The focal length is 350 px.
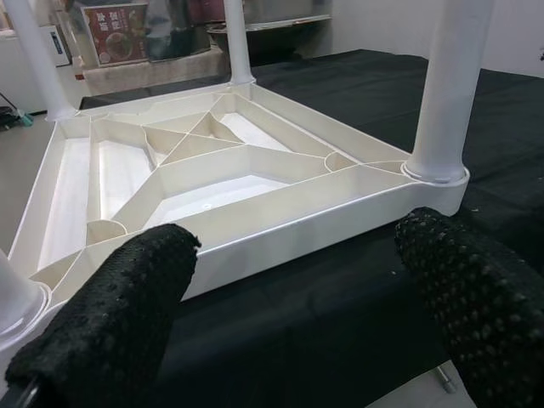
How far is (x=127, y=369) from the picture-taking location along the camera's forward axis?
6.1cm

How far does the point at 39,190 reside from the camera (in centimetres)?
35.8

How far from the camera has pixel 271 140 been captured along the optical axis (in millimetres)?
498

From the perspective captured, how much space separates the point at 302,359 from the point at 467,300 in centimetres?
16.8

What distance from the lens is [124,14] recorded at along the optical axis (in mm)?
1237

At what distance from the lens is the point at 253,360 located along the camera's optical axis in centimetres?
20.6

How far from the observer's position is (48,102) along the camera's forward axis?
22.69 inches

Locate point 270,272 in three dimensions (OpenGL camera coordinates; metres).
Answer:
(-0.003, -0.051, -0.258)

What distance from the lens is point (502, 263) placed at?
0.068m

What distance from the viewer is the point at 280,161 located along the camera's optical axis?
1.251 feet

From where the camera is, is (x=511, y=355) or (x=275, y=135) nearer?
(x=511, y=355)

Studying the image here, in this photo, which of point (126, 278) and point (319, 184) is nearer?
point (126, 278)

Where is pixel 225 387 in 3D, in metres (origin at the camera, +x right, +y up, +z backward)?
(-0.030, -0.109, -0.207)

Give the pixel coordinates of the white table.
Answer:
(280, 218)

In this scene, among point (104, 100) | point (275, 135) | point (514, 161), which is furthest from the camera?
point (104, 100)

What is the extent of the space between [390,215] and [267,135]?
27.8cm

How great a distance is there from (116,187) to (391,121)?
394mm

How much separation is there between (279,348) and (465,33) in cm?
25.4
